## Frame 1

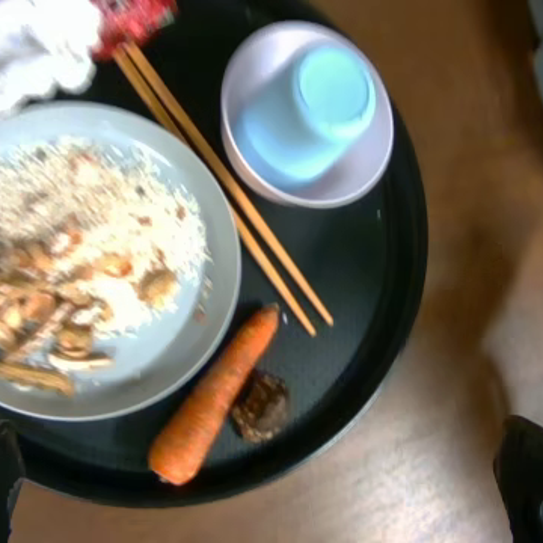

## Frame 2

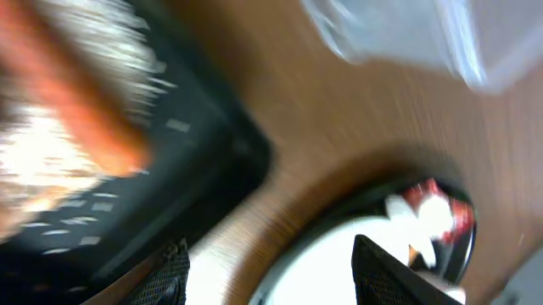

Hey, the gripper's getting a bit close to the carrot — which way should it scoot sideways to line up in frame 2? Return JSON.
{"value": "left"}

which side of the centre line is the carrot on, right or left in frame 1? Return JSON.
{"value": "left"}

